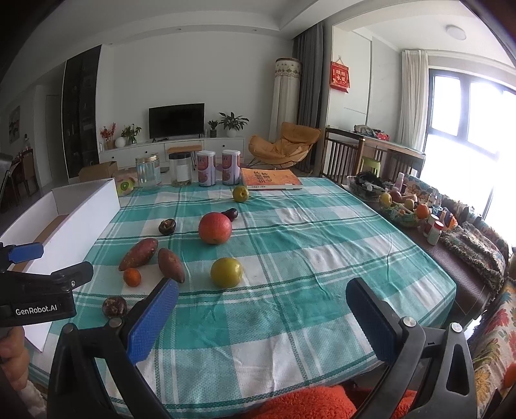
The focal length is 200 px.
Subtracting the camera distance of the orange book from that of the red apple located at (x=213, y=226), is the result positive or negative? negative
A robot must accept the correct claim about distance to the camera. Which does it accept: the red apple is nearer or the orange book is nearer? the red apple is nearer
